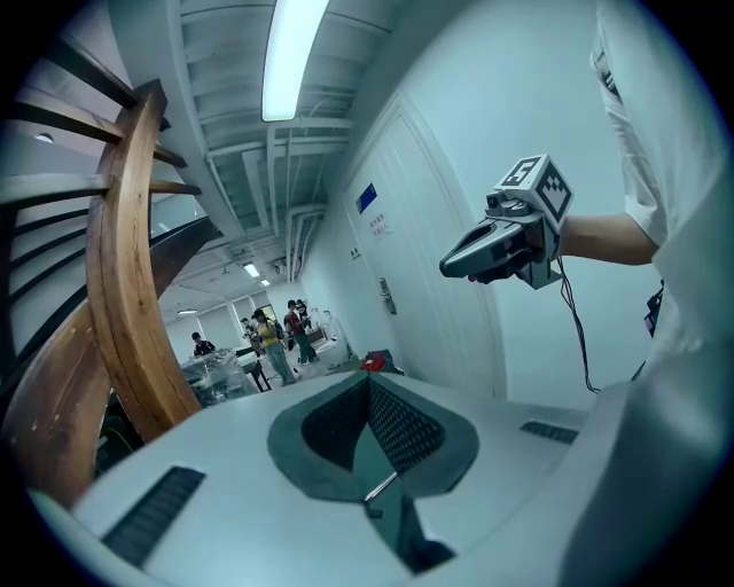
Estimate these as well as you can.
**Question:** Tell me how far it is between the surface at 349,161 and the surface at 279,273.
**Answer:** 3.595 metres

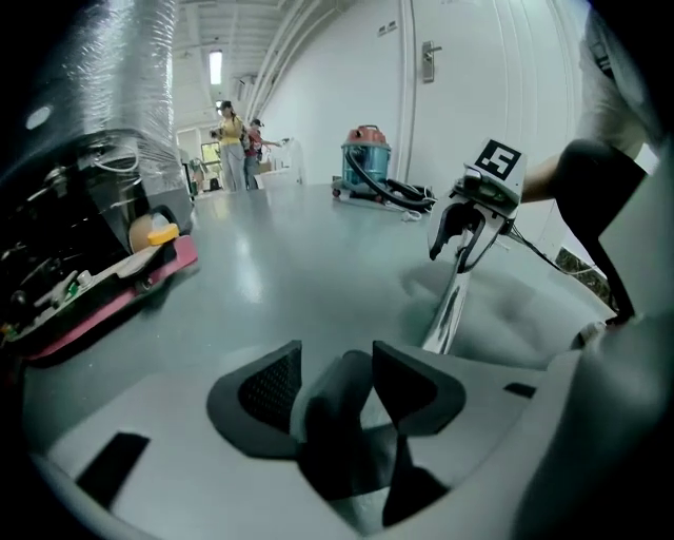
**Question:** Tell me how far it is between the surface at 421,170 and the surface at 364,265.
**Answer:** 1.006 metres

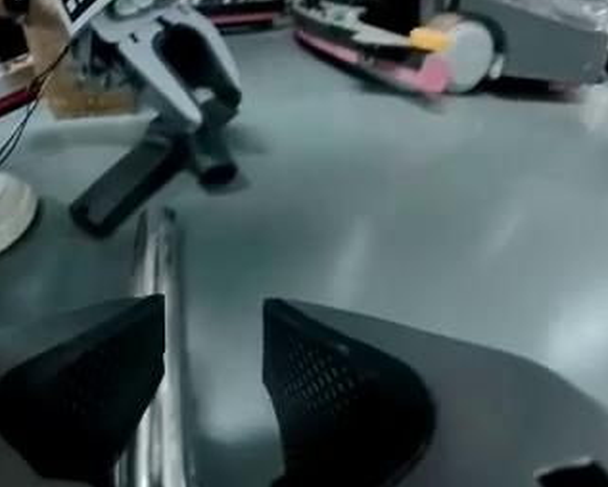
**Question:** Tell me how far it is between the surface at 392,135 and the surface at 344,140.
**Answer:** 0.072 metres

